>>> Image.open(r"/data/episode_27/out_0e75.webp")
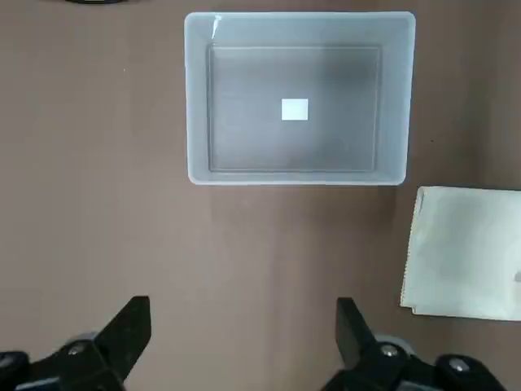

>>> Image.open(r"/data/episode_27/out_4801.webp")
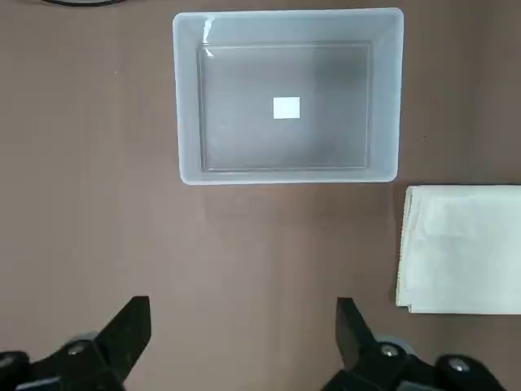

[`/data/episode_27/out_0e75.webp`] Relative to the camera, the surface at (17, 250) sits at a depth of sixty centimetres.
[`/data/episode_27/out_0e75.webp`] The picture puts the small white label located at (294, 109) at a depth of fifty-five centimetres.
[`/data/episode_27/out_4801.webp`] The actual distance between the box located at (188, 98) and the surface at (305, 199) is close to twenty-six centimetres.
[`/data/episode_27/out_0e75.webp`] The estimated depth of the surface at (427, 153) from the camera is fifty-six centimetres.
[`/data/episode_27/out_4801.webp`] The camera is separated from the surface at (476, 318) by sixty centimetres.
